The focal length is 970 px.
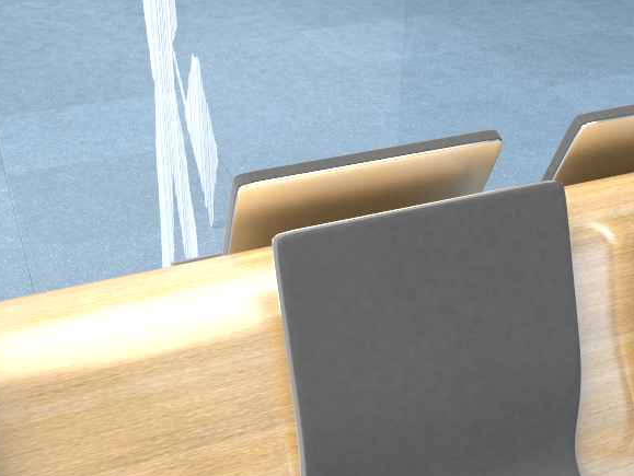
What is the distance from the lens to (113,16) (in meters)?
4.78

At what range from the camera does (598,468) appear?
69.3 inches

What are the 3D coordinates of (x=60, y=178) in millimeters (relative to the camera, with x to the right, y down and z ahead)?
(-891, -206, 3374)

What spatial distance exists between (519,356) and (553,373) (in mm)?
76

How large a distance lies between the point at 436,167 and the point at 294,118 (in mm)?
2161

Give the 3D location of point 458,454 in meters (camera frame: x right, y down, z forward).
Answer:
(0.23, 0.35, 1.59)

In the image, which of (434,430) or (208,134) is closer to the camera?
(434,430)

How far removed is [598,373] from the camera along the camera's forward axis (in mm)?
1721

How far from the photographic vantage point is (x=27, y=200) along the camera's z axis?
10.6ft

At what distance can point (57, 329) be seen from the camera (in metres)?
1.40

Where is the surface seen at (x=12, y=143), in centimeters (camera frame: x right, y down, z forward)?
(-113, -35, 360)

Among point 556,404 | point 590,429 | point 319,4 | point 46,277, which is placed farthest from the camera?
point 319,4

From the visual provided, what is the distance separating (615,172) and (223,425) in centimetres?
95

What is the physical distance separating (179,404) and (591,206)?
2.59 feet

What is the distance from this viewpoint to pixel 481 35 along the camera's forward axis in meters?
4.61

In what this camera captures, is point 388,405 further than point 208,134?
No

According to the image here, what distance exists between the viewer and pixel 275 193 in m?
1.59

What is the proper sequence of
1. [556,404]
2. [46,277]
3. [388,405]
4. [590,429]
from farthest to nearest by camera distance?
[46,277] → [590,429] → [556,404] → [388,405]

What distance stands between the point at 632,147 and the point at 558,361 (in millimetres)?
515

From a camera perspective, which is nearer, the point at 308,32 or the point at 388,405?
the point at 388,405

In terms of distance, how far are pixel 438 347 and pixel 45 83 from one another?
2996 millimetres

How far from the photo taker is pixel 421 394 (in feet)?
4.97

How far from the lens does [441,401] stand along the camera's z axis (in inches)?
60.3
